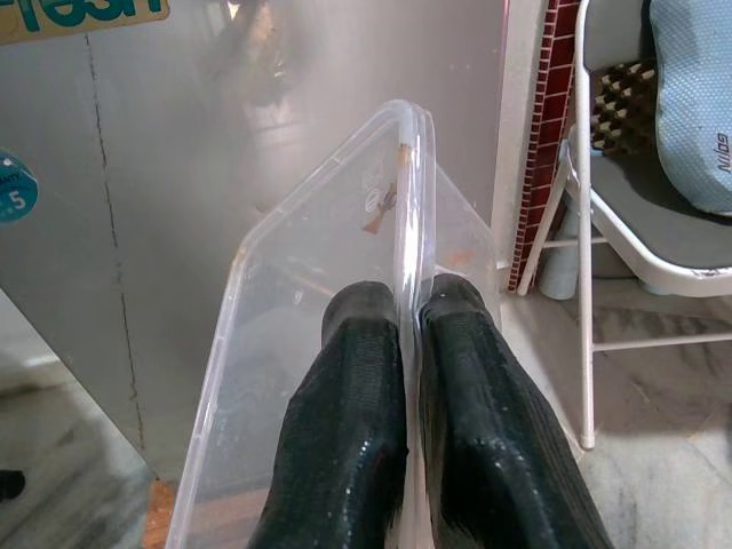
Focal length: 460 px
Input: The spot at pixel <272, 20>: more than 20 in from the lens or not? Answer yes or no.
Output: no
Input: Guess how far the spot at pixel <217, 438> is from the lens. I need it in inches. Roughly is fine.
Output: ~6 in
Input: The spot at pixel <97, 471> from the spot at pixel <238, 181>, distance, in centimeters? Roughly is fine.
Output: ~83 cm
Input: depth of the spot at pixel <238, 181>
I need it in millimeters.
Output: ~367 mm
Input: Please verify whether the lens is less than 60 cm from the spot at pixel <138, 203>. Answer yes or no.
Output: yes
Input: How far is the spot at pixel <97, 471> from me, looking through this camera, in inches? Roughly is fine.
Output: ~36 in
